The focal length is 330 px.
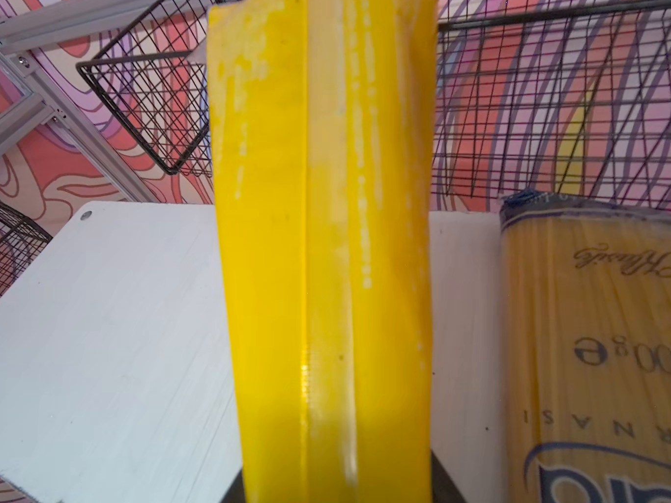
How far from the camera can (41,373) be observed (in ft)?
0.719

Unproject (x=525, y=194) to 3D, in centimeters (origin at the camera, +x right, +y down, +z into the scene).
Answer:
(9.0, -2.5, 15.7)

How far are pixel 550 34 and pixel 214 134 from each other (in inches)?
12.68

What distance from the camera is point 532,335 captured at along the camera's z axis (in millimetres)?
124

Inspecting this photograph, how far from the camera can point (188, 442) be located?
0.161 meters

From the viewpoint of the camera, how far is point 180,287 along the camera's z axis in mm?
228

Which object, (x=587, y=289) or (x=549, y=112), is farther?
(x=549, y=112)

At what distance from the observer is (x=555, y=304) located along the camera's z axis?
0.414ft

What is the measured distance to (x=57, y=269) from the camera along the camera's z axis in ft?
0.935

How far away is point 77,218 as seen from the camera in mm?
327

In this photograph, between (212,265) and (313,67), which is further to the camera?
(212,265)

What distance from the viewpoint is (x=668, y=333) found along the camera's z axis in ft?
0.361

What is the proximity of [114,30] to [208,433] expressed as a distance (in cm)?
49.3

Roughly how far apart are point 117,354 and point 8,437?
75 mm

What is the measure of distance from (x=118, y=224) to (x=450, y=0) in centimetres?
34.0

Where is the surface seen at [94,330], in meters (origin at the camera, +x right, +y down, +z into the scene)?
(-0.167, 0.052, 0.227)

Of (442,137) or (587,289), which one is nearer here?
(587,289)

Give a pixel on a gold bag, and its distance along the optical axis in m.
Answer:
(647, 351), 0.108 m
